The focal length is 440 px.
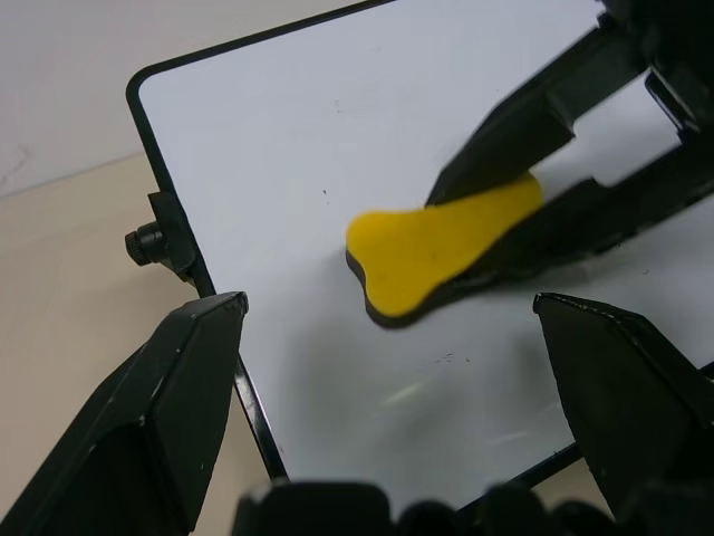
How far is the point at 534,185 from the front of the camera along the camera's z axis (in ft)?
0.461

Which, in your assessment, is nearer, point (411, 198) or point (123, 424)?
point (123, 424)

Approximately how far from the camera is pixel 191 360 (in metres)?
0.070

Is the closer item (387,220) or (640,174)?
(640,174)

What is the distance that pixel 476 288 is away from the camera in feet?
0.476

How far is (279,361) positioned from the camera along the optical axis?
0.429ft

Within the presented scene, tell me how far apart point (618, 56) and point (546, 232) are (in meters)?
0.051

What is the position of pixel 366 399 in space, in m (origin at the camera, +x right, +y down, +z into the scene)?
(0.003, 0.037, 0.128)

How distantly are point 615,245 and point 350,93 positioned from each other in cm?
11.0

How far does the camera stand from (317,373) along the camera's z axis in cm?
13.0

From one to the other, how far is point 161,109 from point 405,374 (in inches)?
5.12

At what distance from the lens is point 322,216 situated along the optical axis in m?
0.152

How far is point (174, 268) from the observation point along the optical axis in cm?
13.9

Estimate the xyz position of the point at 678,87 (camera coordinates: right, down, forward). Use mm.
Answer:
(75, -43, 102)

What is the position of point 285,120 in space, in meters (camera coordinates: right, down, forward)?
(-0.027, -0.056, 0.165)

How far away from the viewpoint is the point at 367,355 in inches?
5.26

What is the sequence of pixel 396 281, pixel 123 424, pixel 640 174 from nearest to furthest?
1. pixel 123 424
2. pixel 640 174
3. pixel 396 281

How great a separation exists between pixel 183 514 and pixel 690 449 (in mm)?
75

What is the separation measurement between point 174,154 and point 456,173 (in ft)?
0.325

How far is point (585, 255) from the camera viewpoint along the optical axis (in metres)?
0.114

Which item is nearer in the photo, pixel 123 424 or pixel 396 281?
pixel 123 424

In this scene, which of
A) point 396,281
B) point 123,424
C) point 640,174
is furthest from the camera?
point 396,281
